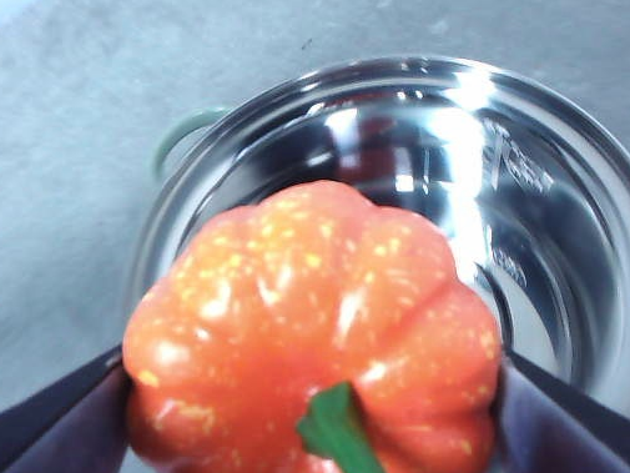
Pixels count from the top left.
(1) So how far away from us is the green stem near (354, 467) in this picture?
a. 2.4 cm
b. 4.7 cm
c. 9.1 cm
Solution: c
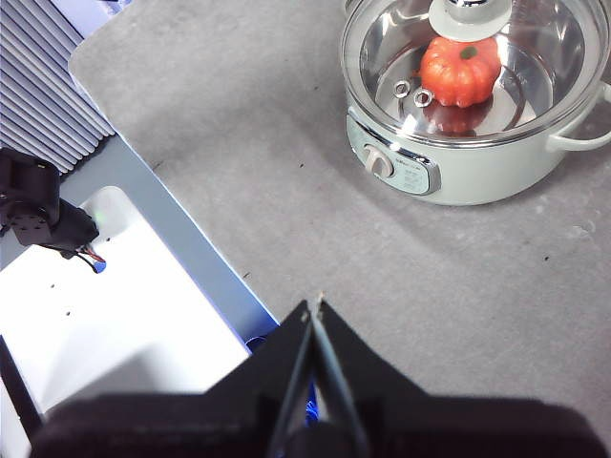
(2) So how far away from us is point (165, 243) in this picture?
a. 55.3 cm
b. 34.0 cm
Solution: a
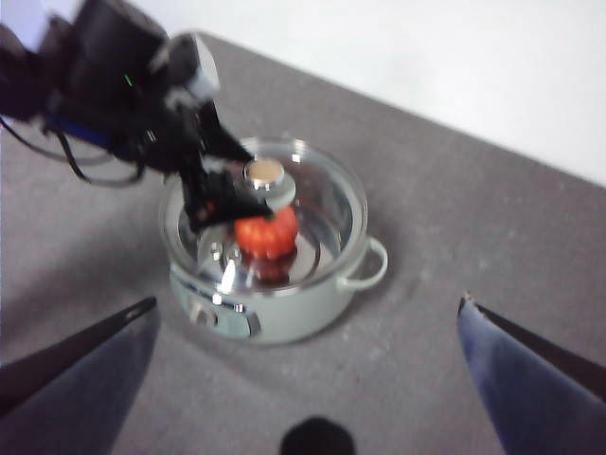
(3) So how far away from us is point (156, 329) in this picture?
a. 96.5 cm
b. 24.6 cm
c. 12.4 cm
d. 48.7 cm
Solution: c
